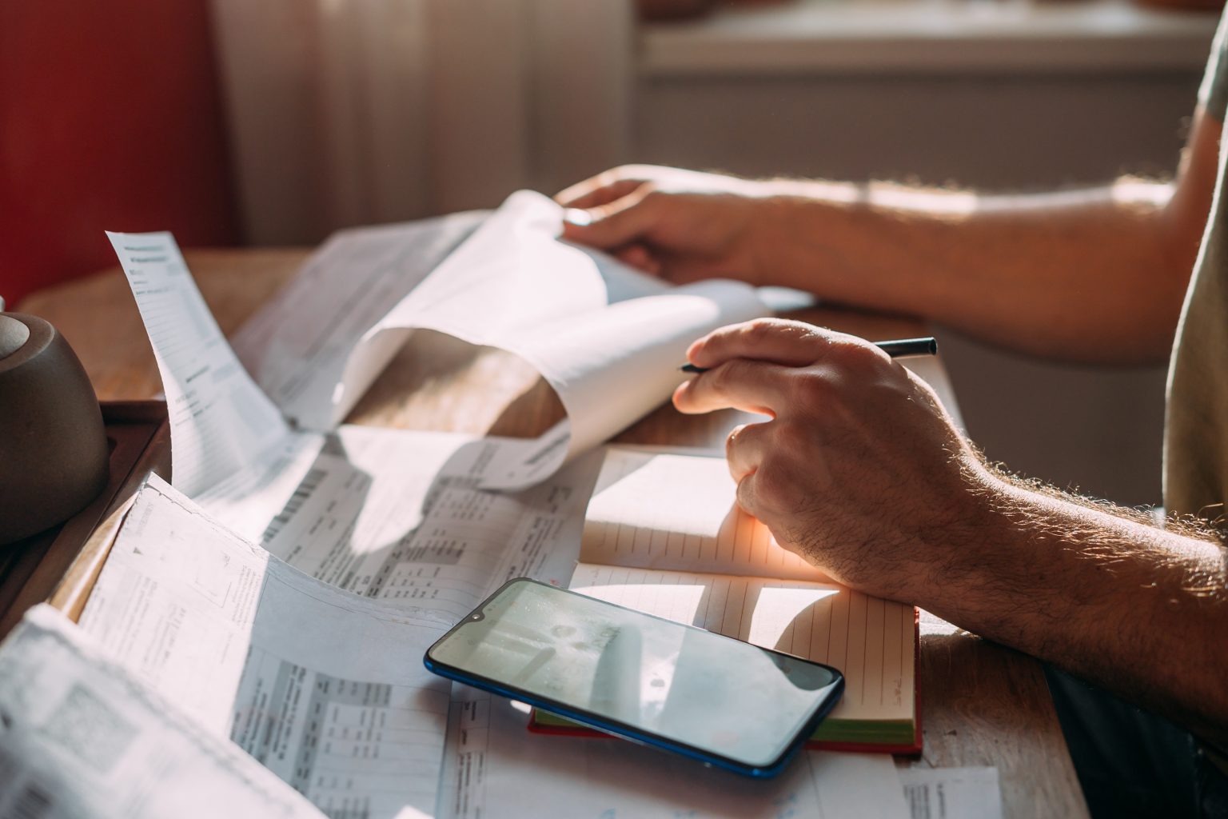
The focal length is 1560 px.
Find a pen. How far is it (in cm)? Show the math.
Location: (883, 345)
Endpoints: (682, 369), (937, 345)
Apparent size = sqrt((937 - 682)**2 + (369 - 345)**2) = 256 px
True size ~ 11.7 cm
Distance = focal length * true size / apparent size = 1560 * 11.7 / 256 = 71.3 cm
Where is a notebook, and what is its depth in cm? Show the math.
Location: (743, 591)
Endpoints: (596, 495), (916, 705)
Apparent size = sqrt((916 - 596)**2 + (705 - 495)**2) = 383 px
True size ~ 15.6 cm
Distance = focal length * true size / apparent size = 1560 * 15.6 / 383 = 63.5 cm
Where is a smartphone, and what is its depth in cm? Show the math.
Location: (640, 677)
Endpoints: (452, 629), (820, 717)
Apparent size = sqrt((820 - 452)**2 + (717 - 629)**2) = 378 px
True size ~ 13.9 cm
Distance = focal length * true size / apparent size = 1560 * 13.9 / 378 = 57.4 cm
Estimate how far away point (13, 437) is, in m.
0.584
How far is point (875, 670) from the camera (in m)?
0.585
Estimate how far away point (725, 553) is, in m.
0.649
